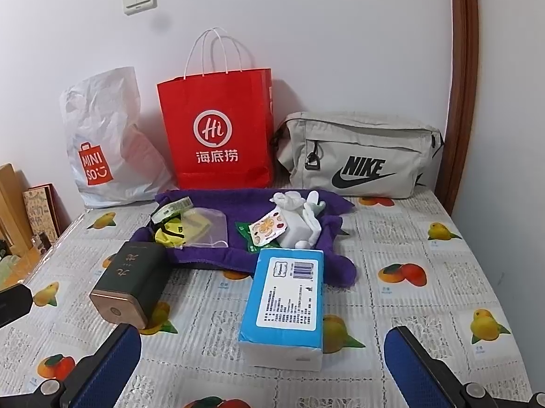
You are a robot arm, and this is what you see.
Locate a white toy with one point. If it isn't there, say "can't see it". Answer: (302, 219)
In this picture, how far from the camera is the dark tin? Use m. Just the number. If it isn't there, say "can't see it". Answer: 0.36
Find the blue tissue pack and give the pixel. If it isn't there, say "can't see it". Answer: (285, 305)
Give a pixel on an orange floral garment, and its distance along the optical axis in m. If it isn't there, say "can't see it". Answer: can't see it
Give a pixel on the purple towel, and its distance along the optical axis in m. If it isn't there, say "can't see it". Answer: (343, 269), 0.41 metres
